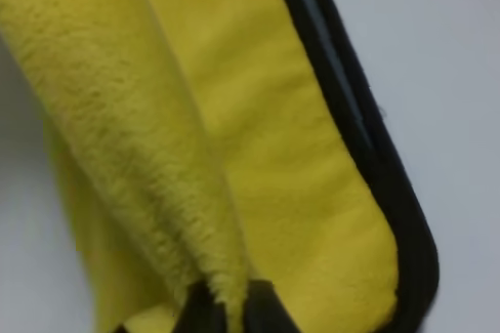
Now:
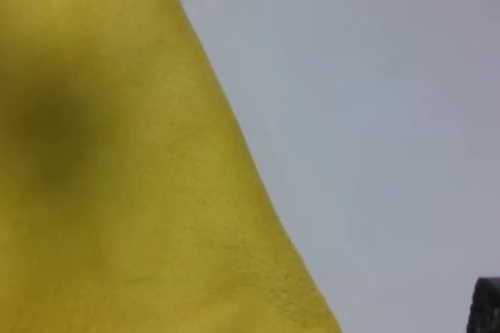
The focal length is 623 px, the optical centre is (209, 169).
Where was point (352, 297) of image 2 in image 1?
[493, 252]
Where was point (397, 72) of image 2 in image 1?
out of view
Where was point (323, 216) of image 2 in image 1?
[468, 176]
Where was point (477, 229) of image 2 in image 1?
out of view
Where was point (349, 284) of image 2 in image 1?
[490, 240]
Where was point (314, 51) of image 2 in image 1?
[469, 21]
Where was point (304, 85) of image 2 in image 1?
[458, 52]
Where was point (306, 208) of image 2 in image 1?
[453, 167]
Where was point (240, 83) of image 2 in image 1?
[395, 47]
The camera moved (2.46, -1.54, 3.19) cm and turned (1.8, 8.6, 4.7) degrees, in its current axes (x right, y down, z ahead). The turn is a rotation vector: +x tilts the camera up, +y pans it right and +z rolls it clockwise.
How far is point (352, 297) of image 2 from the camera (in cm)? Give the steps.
In image 1: (493, 252)
Lens distortion: small
Without the rotation = (493, 252) rotated by (-1.8, -8.6, -4.7) degrees = (394, 248)
Parallax in y = 248 - 297 = -49 px
Pixels from centre = 248 - 169 = 79 px
Depth = (focal length * move down - pixels from centre * move ahead) / parallax = (623 * (-1.54) - 79 * 3.19) / (-49) = (-959.42 - 252.01) / (-49) = -1211.43 / (-49) = 24.7 cm
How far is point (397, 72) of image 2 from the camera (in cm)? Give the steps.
In image 1: out of view, so can't triangulate
Estimated depth ~ 29.9 cm
